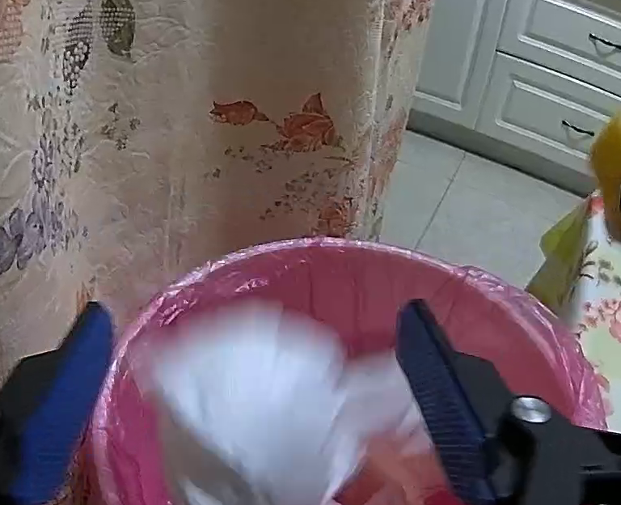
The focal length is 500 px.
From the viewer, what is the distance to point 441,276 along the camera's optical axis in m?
0.295

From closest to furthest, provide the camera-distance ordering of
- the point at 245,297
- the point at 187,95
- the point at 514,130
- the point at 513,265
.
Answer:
the point at 187,95 < the point at 245,297 < the point at 513,265 < the point at 514,130

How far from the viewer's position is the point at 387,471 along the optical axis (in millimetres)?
377

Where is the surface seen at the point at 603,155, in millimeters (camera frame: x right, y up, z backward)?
(98, 28, -143)

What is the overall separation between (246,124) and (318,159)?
0.204ft

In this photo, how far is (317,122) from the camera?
310mm

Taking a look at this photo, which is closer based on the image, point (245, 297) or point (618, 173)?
point (618, 173)

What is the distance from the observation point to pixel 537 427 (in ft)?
0.248

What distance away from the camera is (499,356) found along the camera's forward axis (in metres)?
0.279

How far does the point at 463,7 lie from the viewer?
1.504 metres

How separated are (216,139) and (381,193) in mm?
382

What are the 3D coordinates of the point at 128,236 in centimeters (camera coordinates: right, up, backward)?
(-9.2, 0.7, -24.1)

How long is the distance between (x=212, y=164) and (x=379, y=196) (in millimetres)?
369

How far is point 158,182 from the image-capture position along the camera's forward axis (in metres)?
0.248

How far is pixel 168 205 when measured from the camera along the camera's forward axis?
26.5 cm

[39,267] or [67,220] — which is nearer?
[39,267]

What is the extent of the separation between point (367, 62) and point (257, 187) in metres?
0.109

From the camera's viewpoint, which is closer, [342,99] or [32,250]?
[32,250]

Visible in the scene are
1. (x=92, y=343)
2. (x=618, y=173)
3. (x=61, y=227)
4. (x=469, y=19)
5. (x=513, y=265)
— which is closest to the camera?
(x=92, y=343)

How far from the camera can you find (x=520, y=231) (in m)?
1.502

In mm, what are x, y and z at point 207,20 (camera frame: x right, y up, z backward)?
(-50, 115, -225)

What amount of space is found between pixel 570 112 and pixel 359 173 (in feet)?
4.939

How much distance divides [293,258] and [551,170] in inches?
66.82
